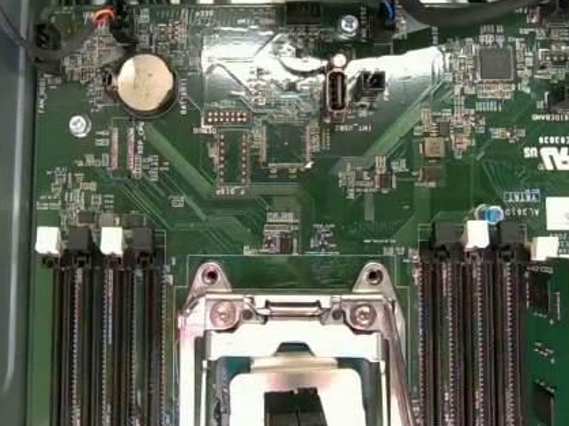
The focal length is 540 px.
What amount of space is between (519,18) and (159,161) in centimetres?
13.7

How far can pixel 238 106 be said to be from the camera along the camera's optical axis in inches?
7.40

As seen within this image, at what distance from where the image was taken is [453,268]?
0.601ft

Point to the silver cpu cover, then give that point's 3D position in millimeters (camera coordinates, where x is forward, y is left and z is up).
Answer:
[291, 312], at (181, -2, -33)

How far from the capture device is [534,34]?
7.55 inches

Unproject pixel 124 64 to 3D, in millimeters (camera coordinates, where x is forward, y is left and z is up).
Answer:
(181, 55, 51)

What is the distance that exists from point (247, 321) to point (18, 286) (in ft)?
0.254

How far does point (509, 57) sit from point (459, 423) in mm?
127

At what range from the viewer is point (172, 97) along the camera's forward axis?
18.4cm

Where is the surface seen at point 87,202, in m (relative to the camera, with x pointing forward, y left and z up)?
(0.185, 0.068, 0.004)

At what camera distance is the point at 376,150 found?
0.619 feet

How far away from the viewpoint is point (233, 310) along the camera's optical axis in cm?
17.9

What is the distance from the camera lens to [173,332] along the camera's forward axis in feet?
0.601

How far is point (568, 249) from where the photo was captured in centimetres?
18.9

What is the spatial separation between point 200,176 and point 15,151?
63 millimetres
